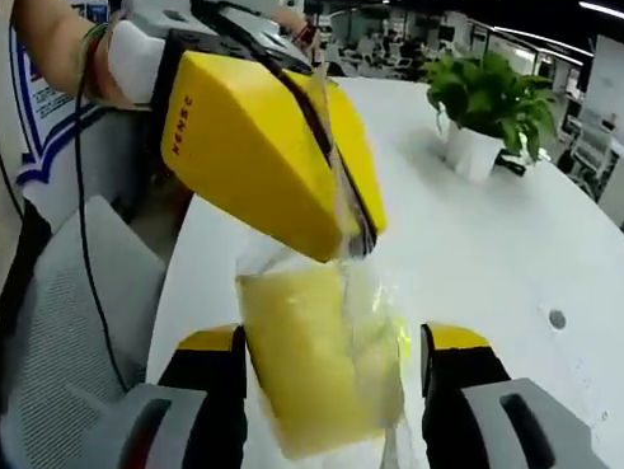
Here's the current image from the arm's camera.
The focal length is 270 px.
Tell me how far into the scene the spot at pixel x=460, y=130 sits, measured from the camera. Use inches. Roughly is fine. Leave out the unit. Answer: 20
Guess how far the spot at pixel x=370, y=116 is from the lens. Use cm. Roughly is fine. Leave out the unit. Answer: 90
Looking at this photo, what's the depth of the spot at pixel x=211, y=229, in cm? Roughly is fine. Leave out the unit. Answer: 46
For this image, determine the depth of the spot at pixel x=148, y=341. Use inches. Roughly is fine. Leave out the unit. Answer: 12
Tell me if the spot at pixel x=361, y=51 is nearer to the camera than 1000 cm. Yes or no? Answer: Yes
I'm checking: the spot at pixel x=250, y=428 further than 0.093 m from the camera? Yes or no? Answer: Yes
